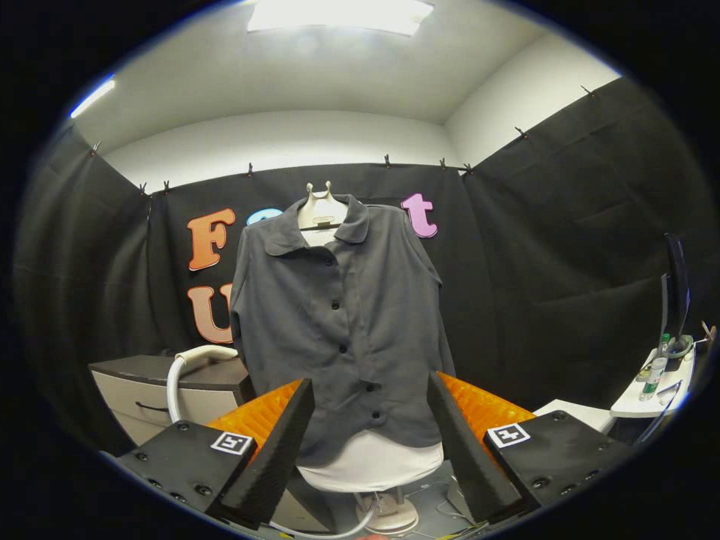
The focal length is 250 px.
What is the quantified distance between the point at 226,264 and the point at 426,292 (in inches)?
41.92

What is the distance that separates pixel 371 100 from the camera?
5.794ft

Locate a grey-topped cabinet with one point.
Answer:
(151, 383)

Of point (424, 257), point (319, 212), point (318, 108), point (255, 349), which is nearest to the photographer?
point (255, 349)

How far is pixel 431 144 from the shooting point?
1.843 m

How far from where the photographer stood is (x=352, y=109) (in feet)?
6.102

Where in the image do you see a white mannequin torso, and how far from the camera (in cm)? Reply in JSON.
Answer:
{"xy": [370, 463], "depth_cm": 36.6}

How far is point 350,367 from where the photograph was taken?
43.9 cm

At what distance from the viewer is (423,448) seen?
0.377 m

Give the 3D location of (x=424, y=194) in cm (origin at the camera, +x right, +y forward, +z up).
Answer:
(37.4, 134.0, 50.8)

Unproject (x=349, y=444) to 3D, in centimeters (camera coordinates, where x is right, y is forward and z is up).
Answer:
(-2.7, 38.6, -41.4)

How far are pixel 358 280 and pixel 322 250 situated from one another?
104 millimetres

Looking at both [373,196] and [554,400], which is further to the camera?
[373,196]

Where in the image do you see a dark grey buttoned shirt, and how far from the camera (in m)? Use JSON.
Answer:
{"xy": [342, 322], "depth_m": 0.467}

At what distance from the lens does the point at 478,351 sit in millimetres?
1120

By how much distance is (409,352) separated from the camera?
1.517ft

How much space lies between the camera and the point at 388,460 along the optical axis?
0.368m

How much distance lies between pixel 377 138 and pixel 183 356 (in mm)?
2037

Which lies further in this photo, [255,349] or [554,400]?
[554,400]

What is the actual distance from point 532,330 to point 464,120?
2.159 meters

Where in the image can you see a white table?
(634,401)
